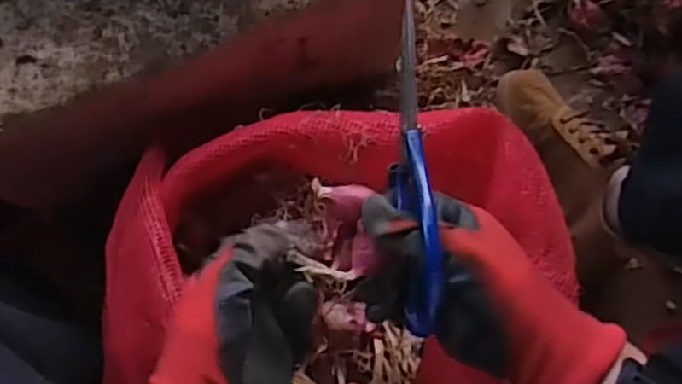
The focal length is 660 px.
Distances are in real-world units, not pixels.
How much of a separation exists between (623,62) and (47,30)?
72.0 centimetres

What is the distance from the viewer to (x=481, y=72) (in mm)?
886

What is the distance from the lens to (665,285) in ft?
2.747

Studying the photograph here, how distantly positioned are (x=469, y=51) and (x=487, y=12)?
0.226 ft

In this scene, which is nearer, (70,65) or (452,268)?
(452,268)

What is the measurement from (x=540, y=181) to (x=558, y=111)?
0.337 m

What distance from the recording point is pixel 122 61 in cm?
52.9

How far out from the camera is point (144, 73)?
532 mm

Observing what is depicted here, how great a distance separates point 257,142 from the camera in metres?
0.506

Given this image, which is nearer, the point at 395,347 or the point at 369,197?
the point at 369,197

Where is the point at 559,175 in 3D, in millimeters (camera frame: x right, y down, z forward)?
(251, -22, 796)

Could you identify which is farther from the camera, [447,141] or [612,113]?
[612,113]

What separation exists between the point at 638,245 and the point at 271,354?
1.616ft

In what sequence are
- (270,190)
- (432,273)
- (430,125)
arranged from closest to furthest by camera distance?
(432,273), (430,125), (270,190)

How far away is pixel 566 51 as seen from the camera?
910mm

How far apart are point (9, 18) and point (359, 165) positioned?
0.321m

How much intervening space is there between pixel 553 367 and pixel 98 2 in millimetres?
437

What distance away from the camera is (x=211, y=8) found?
0.538m

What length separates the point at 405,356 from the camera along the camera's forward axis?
1.690ft

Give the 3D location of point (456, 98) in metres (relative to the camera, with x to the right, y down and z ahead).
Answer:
(0.147, -0.122, 0.862)

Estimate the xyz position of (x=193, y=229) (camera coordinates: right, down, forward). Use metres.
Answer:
(-0.128, 0.031, 0.567)

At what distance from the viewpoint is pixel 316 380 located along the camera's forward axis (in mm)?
505

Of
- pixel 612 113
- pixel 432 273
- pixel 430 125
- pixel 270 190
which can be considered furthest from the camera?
pixel 612 113
